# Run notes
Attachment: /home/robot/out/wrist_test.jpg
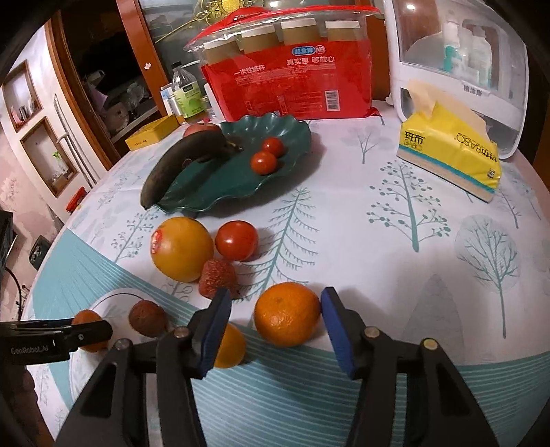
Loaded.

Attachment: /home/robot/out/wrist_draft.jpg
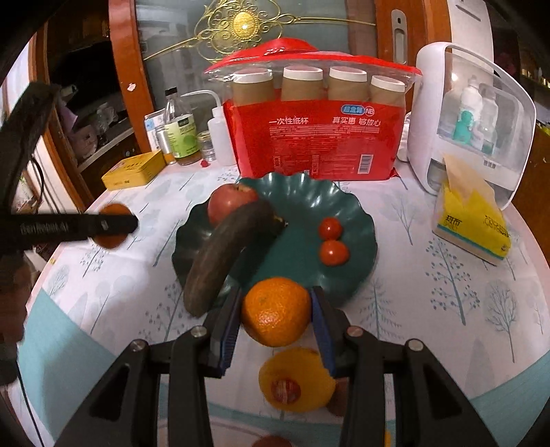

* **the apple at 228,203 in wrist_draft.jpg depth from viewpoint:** 23.4 centimetres
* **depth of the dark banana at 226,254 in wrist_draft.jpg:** 18.2 centimetres
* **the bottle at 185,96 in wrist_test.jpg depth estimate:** 43.4 centimetres
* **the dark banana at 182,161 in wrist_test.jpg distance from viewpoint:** 22.6 centimetres
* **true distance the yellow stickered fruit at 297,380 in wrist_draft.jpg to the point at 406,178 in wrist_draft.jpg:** 39.8 centimetres
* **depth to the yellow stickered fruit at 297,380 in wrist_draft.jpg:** 10.9 centimetres
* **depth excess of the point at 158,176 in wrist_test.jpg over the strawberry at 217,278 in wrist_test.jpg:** 7.2 centimetres
